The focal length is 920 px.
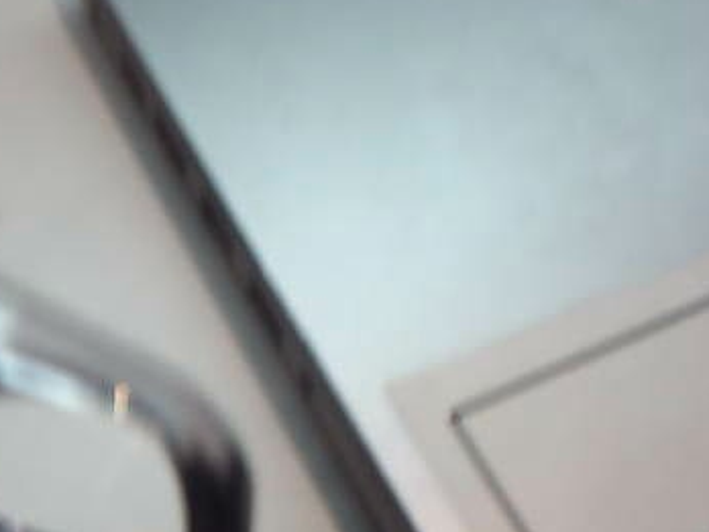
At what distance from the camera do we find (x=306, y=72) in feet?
0.596

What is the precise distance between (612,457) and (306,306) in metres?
0.054

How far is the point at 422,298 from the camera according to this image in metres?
0.158

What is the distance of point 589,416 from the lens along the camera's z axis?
150 mm

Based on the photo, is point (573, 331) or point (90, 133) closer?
point (573, 331)

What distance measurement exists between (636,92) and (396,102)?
0.160 feet

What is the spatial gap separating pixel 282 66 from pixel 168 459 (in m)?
0.079

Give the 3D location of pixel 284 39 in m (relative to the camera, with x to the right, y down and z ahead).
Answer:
(-0.014, -0.045, 0.186)

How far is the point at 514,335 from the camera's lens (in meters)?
0.157

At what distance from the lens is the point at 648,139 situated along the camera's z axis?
0.605 feet

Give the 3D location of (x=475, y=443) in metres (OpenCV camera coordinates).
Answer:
(0.019, 0.028, 0.145)

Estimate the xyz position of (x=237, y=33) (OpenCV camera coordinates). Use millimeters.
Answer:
(-23, -46, 185)

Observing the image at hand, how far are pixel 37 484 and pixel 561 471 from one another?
0.279ft

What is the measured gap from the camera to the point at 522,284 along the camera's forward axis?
162mm

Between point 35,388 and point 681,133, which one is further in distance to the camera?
point 681,133

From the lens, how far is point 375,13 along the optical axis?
0.193 m

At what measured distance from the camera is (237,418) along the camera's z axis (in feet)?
0.535

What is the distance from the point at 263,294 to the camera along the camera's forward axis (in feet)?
0.526

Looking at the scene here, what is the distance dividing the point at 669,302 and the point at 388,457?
0.192 ft

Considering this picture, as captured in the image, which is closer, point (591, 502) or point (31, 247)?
point (591, 502)

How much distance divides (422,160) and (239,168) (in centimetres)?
3.4
